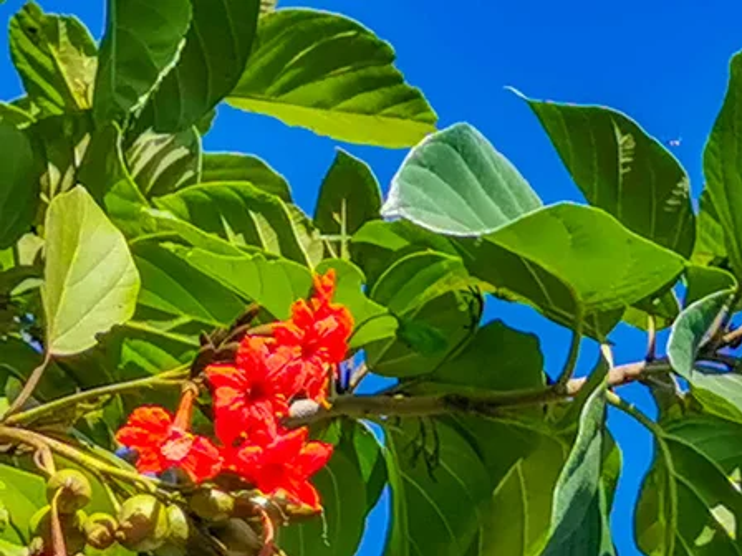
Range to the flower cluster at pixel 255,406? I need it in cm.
90.1
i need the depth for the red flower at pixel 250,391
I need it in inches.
35.9
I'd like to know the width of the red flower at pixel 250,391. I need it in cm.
4.2
